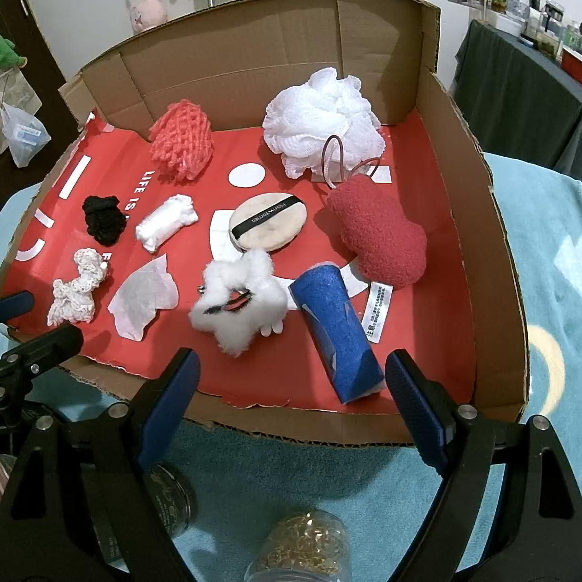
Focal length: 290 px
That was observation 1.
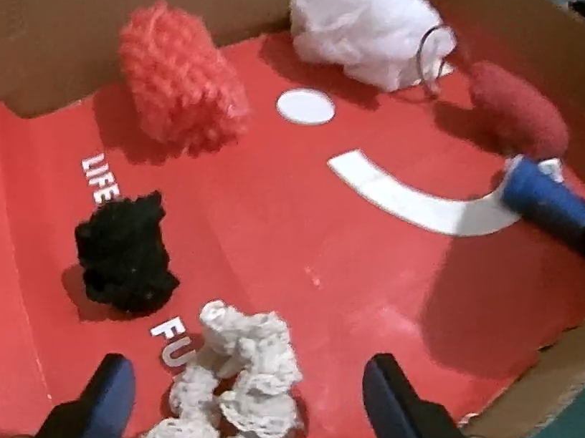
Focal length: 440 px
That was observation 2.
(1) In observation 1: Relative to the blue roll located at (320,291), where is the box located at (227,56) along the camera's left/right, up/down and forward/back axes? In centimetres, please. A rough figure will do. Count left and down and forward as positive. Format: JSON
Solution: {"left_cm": 7, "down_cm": -21, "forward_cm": 4}
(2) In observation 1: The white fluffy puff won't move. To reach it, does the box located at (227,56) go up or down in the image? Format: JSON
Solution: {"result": "down"}
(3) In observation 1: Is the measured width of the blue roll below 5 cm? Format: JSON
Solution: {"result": true}
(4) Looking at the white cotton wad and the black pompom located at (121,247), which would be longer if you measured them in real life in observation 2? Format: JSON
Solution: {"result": "white cotton wad"}
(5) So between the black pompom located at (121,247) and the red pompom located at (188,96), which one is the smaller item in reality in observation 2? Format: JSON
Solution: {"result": "black pompom"}
